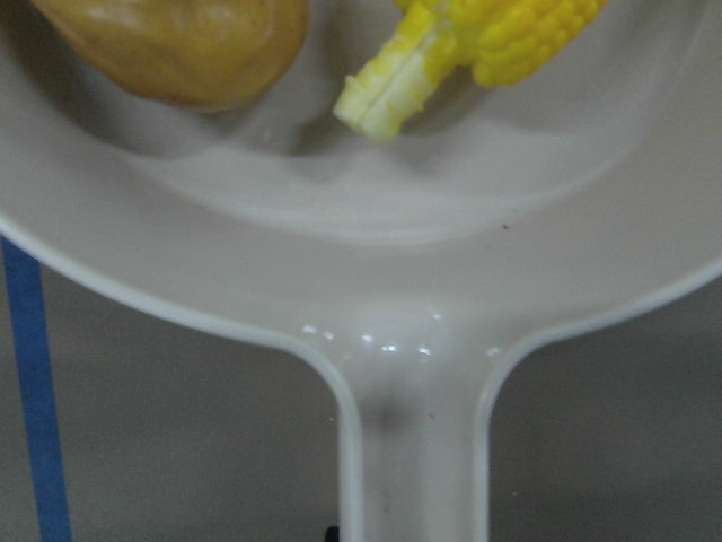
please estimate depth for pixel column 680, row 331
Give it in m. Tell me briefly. Looks like 0.193 meters.
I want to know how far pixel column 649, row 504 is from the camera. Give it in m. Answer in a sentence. Its depth is about 0.211 meters.
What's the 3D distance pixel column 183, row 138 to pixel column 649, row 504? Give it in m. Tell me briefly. Straight line: 0.222 meters.
